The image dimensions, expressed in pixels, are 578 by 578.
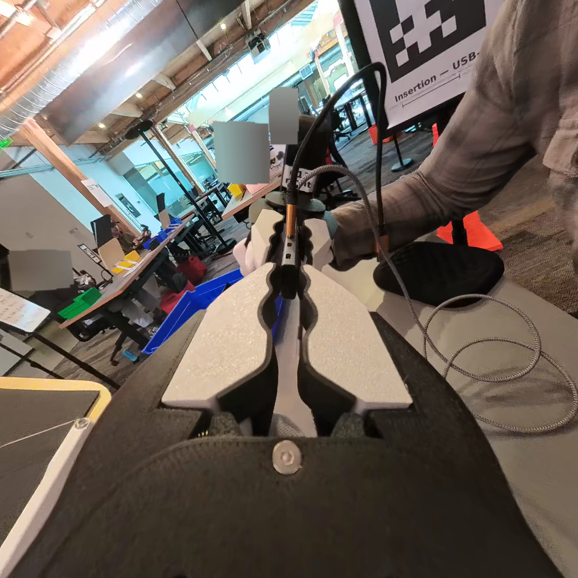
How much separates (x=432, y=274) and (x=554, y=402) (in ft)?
0.685

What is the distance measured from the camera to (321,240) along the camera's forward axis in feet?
0.750

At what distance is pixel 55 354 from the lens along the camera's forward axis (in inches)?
189.92

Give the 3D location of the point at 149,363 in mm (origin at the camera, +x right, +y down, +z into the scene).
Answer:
(-42, 22, 73)

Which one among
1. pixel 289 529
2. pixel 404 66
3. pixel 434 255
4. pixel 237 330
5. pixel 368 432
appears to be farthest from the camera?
pixel 404 66

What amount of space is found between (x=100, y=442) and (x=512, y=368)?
1.164 feet

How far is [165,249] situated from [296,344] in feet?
9.811

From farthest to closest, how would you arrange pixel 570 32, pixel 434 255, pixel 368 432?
1. pixel 434 255
2. pixel 570 32
3. pixel 368 432

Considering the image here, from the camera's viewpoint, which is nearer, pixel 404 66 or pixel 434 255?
pixel 434 255

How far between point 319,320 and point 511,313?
1.129 feet

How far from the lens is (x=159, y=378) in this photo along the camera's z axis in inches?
2.70

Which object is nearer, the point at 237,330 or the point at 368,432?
the point at 368,432

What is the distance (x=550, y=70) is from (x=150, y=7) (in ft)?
13.384

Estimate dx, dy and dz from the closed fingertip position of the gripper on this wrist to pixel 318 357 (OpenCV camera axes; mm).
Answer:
(9, 32, -68)

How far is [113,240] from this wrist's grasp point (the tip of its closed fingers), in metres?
2.920

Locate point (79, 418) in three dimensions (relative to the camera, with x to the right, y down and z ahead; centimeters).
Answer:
(-25.2, 15.5, 29.2)

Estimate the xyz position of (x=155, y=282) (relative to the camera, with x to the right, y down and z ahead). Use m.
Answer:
(-1.871, -0.095, 3.391)

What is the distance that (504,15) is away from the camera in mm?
235

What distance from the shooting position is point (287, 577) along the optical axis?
0.118 feet

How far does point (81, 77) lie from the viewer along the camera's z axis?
3.240 m

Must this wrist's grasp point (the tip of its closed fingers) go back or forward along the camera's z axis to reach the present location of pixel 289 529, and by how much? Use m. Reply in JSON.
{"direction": "back", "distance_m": 0.102}

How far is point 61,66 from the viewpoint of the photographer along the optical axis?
271.6 cm

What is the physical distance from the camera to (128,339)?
124.53 inches

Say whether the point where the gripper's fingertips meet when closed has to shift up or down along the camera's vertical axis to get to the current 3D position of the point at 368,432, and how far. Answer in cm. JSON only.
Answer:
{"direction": "down", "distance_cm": 4.7}

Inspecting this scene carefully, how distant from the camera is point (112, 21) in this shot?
257.1 cm

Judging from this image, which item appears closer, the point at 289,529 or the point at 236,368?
the point at 289,529

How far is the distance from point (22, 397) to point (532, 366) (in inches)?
22.88
